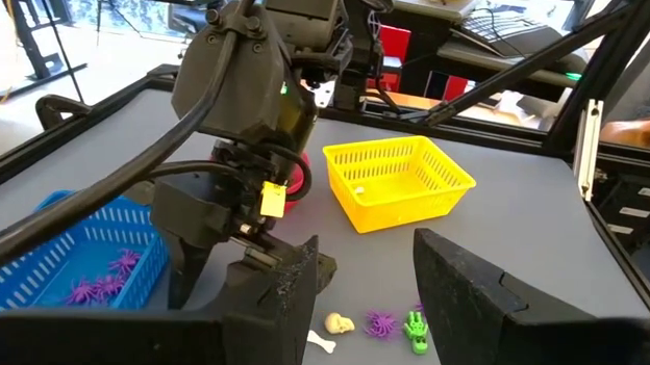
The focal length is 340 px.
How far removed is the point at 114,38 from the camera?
312.7cm

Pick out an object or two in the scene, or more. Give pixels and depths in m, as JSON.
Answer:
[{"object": "green trinket", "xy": [418, 331], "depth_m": 0.282}, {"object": "purple spider", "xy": [381, 323], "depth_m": 0.288}, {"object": "skull", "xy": [340, 323], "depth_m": 0.280}]

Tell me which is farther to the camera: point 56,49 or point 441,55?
point 56,49

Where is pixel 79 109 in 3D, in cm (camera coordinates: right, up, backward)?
(-35.7, 10.6, -48.9)

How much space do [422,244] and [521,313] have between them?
0.04 m

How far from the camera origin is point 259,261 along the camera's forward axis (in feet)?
0.82

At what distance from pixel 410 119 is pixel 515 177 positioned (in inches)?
7.38

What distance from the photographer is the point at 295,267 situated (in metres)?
0.07

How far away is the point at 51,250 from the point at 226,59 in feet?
0.83

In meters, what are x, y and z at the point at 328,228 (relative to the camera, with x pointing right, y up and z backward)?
(0.004, -0.052, -0.382)

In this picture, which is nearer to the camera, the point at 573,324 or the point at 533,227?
the point at 573,324

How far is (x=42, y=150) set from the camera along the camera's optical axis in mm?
430

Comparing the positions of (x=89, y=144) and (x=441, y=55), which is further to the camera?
(x=441, y=55)

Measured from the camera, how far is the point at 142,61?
9.143ft

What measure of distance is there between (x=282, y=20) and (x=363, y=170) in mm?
243

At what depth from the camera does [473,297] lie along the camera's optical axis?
6.8 centimetres

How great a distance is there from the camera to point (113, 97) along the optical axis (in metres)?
0.54

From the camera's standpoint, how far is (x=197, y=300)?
0.30 meters
